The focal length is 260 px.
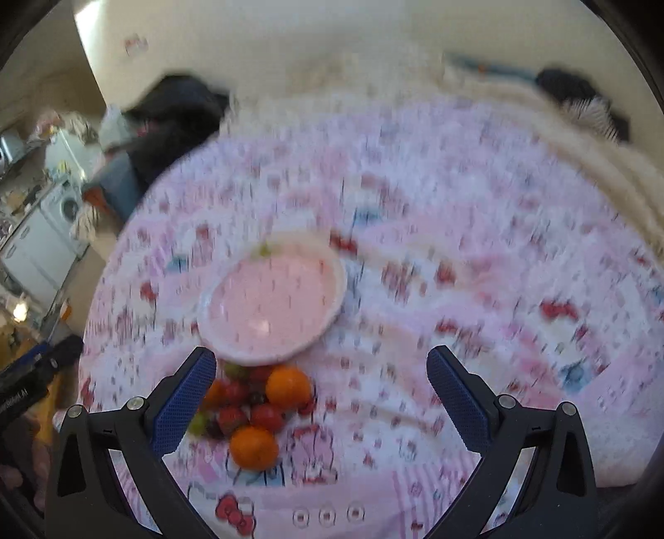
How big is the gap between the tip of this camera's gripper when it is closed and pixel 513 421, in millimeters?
97

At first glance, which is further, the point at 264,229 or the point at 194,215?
the point at 194,215

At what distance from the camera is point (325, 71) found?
3.458 ft

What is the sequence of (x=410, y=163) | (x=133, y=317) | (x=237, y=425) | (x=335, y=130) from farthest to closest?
(x=335, y=130) → (x=410, y=163) → (x=133, y=317) → (x=237, y=425)

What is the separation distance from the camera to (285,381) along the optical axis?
21.9cm

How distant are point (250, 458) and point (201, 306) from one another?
20.9 centimetres

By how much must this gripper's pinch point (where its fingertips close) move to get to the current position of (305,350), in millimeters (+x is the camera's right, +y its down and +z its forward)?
(-18, 43, 135)

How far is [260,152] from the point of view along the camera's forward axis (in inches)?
24.86

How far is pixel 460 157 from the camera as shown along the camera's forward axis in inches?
16.54

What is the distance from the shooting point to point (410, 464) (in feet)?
0.514

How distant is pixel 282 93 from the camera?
3.799ft

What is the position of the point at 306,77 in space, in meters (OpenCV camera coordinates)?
(-0.085, -1.088, 1.092)

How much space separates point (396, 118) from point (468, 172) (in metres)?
0.354

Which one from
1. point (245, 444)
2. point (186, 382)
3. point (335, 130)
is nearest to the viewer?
point (186, 382)

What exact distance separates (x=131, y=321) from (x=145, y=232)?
205 millimetres

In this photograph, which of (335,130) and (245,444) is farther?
(335,130)

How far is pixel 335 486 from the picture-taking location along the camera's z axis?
0.156 meters

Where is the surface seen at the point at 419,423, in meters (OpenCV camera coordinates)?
(0.084, 0.128, 0.182)

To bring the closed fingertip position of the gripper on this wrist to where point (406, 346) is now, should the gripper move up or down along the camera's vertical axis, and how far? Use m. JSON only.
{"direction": "down", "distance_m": 0.031}

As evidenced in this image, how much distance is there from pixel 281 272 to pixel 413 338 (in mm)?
201

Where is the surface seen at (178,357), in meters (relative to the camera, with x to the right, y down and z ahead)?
(-0.179, 0.103, 0.274)

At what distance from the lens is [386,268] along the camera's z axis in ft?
1.011

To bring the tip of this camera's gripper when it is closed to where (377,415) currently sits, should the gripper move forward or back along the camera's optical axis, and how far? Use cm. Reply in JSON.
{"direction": "forward", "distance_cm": 7.0}

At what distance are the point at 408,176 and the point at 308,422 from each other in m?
0.402

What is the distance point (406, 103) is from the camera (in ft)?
2.407

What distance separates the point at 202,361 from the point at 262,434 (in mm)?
134
